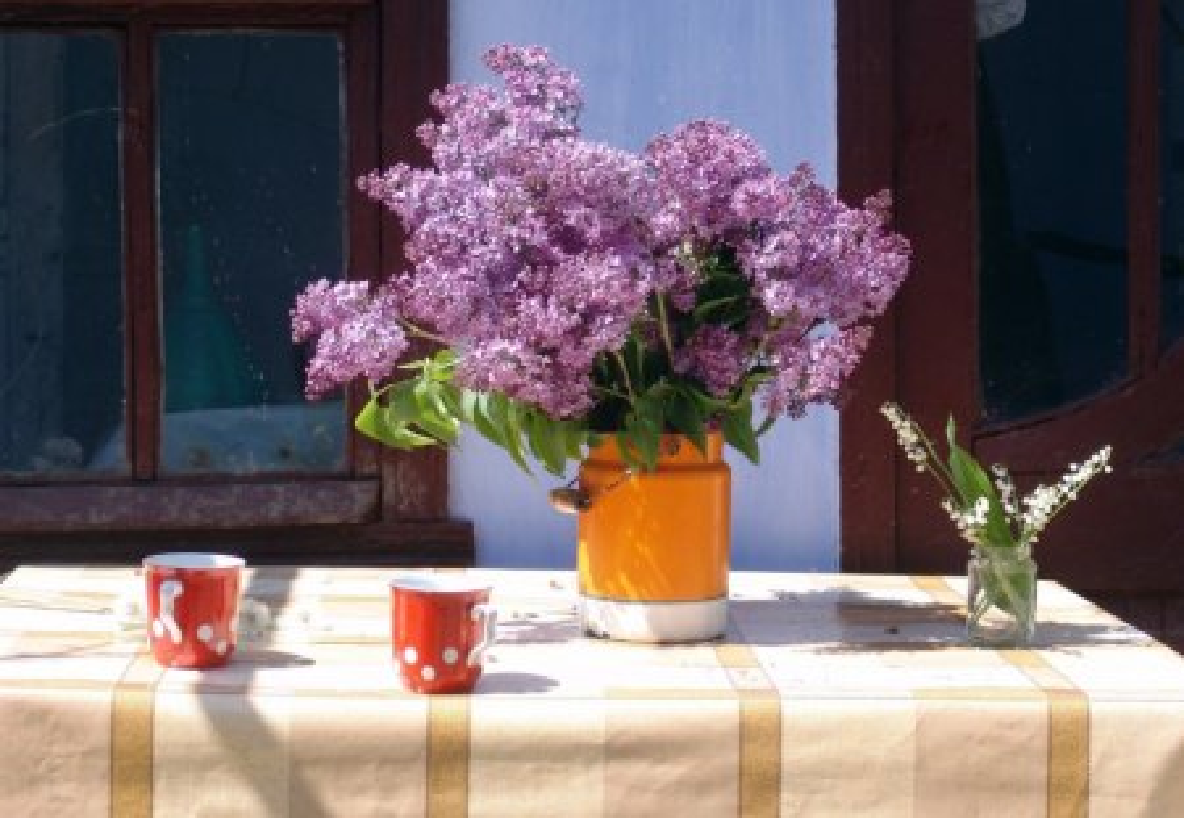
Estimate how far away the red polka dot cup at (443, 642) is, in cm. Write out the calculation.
Endpoints: (443, 576), (443, 694)
True size ≈ 10.6 cm
Size in the image = 694 - 576 = 118 px
Focal length ≈ 2040 px
Distance from the camera = focal length * true size / size in the image = 2040 * 10.6 / 118 = 183.3 cm
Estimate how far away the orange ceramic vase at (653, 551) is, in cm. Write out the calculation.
Endpoints: (667, 436), (666, 642)
True size ≈ 21.1 cm
Size in the image = sqrt((667 - 666)^2 + (642 - 436)^2) = 206 px
Distance from the camera = focal length * true size / size in the image = 2040 * 21.1 / 206 = 209.0 cm
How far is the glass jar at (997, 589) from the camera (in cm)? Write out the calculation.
Endpoints: (1001, 546), (1001, 644)
True size ≈ 10.2 cm
Size in the image = 644 - 546 = 98 px
Distance from the camera = focal length * true size / size in the image = 2040 * 10.2 / 98 = 212.3 cm
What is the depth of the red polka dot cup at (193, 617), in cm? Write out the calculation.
Endpoints: (193, 552), (193, 668)
True size ≈ 10.8 cm
Size in the image = 668 - 552 = 116 px
Distance from the camera = focal length * true size / size in the image = 2040 * 10.8 / 116 = 189.9 cm
